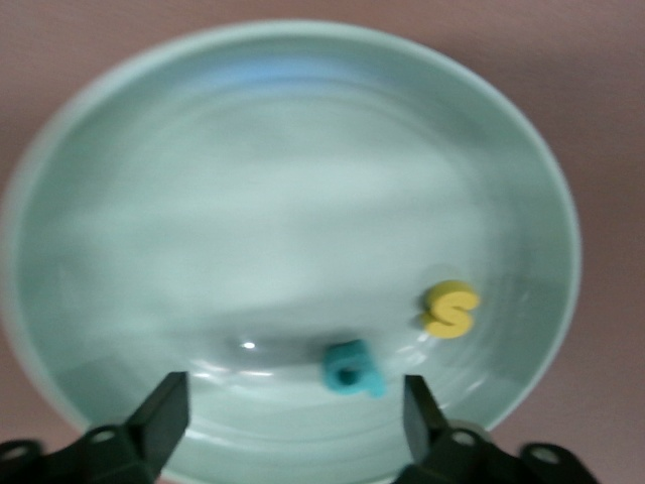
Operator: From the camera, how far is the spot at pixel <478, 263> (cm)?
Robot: 15.6 cm
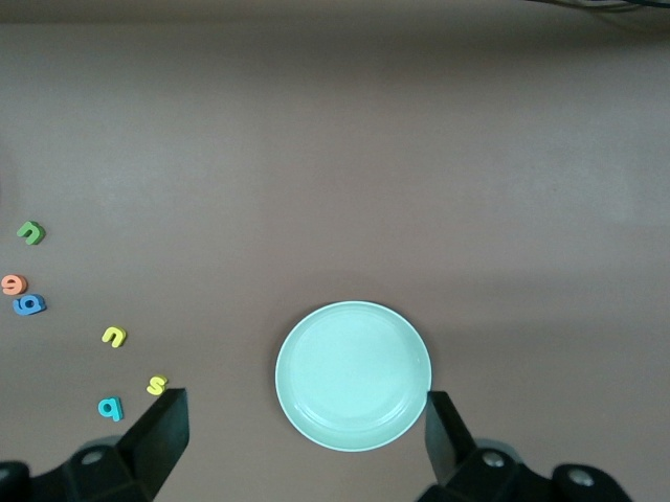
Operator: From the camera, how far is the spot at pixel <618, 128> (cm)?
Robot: 52.1 cm
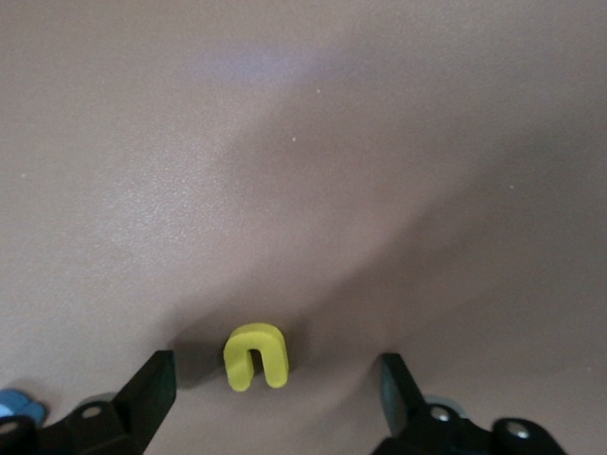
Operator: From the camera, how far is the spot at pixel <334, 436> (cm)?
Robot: 15.3 cm
